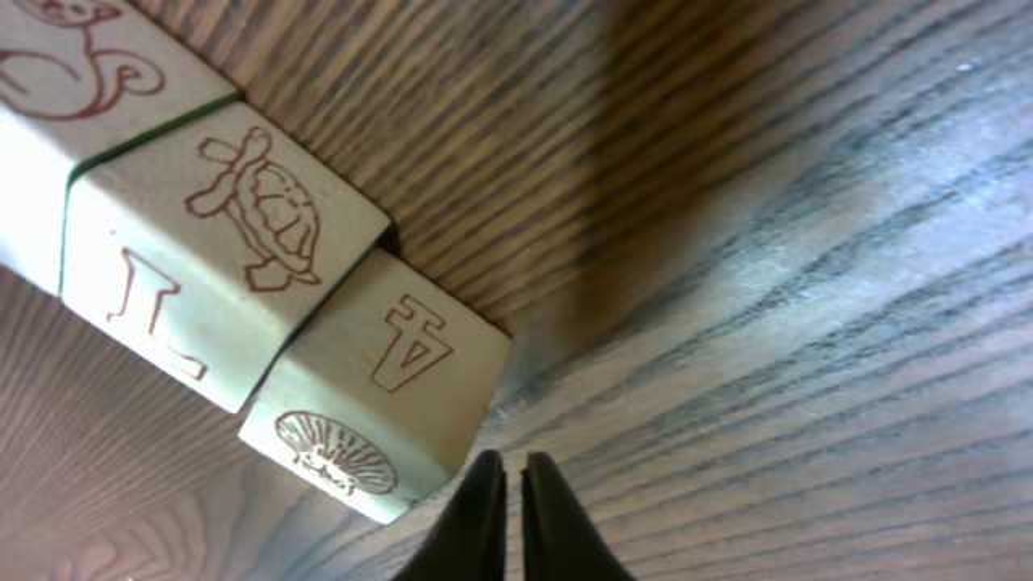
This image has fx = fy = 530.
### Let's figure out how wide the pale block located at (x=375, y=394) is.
1.1 in, roughly.

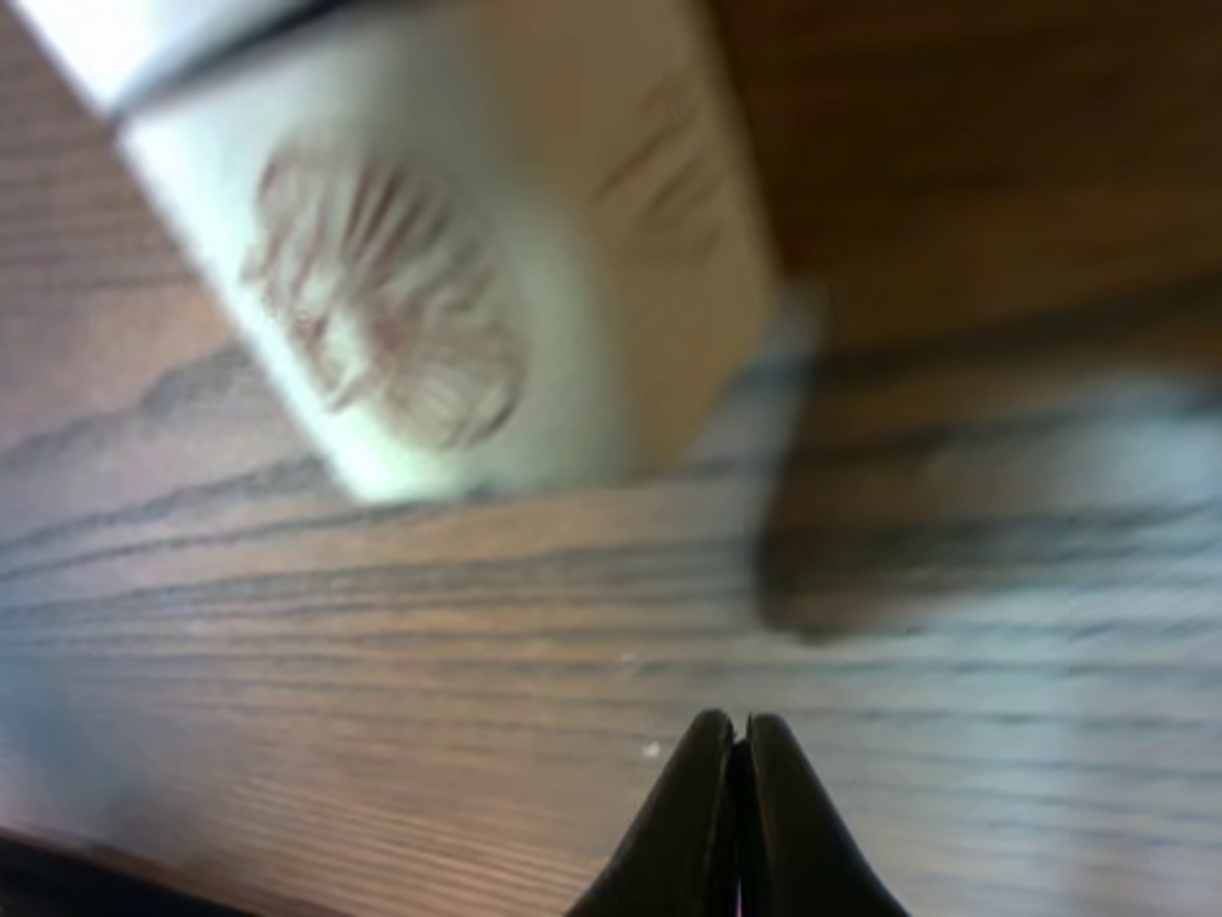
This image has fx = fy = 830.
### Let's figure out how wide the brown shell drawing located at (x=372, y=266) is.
0.8 in, roughly.

